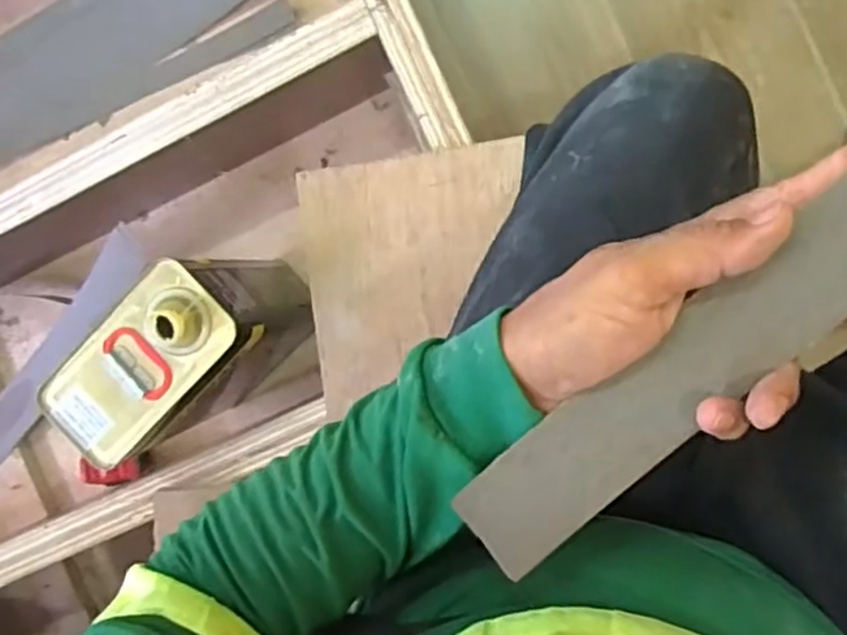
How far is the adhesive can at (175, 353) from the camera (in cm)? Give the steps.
Endpoints: (69, 442), (284, 261)
True span ≈ 26.7 cm
Span in pixels = √((284 - 69)² + (442 - 261)²) = 281 px
Focal length ≈ 750 px
Distance = focal length · true span / span in pixels = 750 · 26.7 / 281 = 71.3 cm
